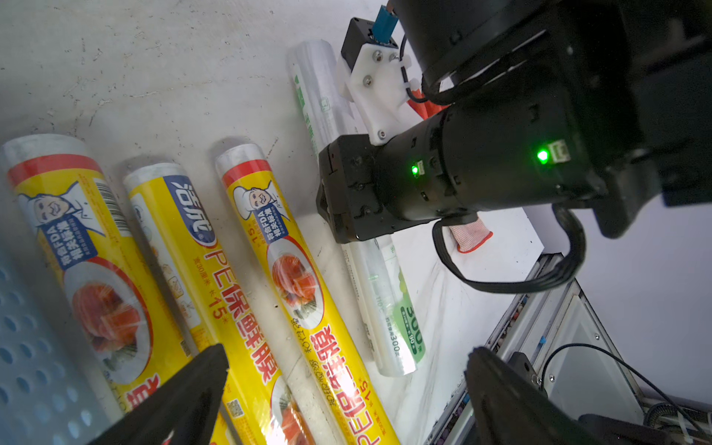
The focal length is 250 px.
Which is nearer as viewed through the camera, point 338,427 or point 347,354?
point 347,354

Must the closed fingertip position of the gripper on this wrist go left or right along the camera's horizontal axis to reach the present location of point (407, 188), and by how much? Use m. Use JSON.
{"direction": "right", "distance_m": 0.035}

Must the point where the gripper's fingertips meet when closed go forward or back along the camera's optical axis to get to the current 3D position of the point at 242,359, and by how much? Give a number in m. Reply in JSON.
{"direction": "forward", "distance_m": 0.070}

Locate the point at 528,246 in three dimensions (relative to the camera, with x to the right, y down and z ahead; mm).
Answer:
(294, 42, 413)

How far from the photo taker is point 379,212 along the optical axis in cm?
17.6

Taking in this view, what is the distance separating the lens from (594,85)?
0.083 meters

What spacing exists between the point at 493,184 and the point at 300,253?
14.1cm

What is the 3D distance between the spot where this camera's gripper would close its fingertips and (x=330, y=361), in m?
0.109

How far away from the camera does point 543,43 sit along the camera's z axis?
0.087 m

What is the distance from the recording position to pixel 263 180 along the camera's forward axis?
199 mm

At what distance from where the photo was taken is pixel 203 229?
17.5 cm

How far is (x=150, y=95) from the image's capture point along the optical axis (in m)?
0.213

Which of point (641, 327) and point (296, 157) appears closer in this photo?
point (296, 157)

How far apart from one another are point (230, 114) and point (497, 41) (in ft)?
0.746

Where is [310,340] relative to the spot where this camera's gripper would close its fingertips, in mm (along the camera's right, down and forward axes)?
(-31, 36, 96)

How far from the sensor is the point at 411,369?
0.217 m

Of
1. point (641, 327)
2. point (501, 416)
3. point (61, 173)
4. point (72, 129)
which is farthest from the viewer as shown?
point (641, 327)

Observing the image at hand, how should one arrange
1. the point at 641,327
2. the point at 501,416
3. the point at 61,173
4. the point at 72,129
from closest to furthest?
the point at 501,416, the point at 61,173, the point at 72,129, the point at 641,327

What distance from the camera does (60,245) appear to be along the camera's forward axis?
139mm

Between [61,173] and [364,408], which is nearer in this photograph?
[61,173]

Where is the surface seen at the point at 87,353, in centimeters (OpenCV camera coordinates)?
(-16.9, 8.1, 16.0)

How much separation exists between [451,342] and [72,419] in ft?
1.029

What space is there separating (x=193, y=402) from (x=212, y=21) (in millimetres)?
313

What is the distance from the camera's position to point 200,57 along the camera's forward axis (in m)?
0.240

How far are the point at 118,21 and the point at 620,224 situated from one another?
0.361 m

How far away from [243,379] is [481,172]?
0.599 ft

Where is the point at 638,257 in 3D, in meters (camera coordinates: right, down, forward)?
(0.430, 0.054, 0.373)
